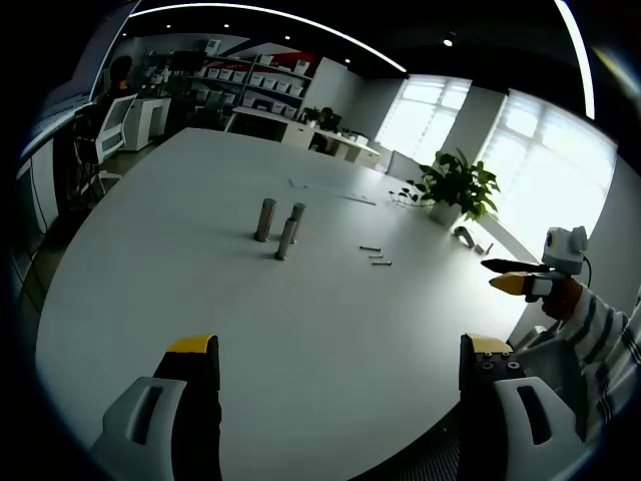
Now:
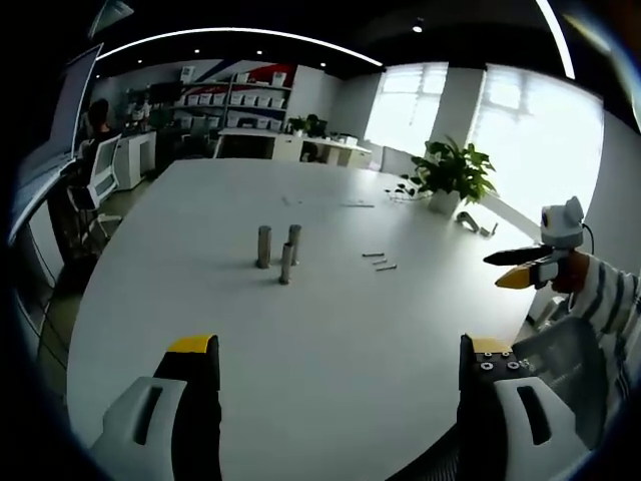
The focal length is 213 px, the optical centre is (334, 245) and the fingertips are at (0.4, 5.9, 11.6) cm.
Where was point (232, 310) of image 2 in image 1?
[226, 279]
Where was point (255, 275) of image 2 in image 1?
[252, 247]
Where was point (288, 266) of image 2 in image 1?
[286, 243]
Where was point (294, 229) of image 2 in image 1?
[299, 208]
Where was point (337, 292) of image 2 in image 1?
[331, 277]
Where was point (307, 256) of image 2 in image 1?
[306, 237]
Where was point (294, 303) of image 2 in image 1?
[289, 281]
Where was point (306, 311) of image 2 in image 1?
[300, 290]
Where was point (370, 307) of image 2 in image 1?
[362, 298]
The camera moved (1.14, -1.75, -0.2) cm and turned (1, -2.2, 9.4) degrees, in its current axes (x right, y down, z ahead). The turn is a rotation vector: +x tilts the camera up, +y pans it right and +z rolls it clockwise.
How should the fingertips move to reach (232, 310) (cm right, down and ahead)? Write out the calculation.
In image 1: (226, 279)
Lens distortion: too large to triangulate
Depth ~ 23.6 cm
Right of the camera ~ -12.8 cm
Down from the camera ~ 8.1 cm
Offset = (right, down, depth) - fingertips = (-12.8, 8.1, 23.6) - (0.4, 5.9, 11.6) = (-13.2, 2.2, 12.0) cm
If I closed now, would that point be between the fingertips? no
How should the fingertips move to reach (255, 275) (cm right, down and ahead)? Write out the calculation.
In image 1: (252, 247)
Lens distortion: small
Without the rotation = (252, 247) rotated by (-1, 2.2, -9.4) degrees = (263, 263)
Parallax in y = 263 - 275 = -12 px
Pixels from centre = 263 - 245 = 18 px
Depth = (focal length * move down - pixels from centre * move ahead) / parallax = (213 * (-1.75) - 18 * (-0.2)) / (-12) = (-372.75 - (-3.6)) / (-12) = -369.15 / (-12) = 30.8 cm
Right of the camera ~ -12.1 cm
Down from the camera ~ 4.5 cm
Offset = (right, down, depth) - fingertips = (-12.1, 4.5, 30.8) - (0.4, 5.9, 11.6) = (-12.5, -1.4, 19.2) cm
If I closed now, would that point be between the fingertips? no
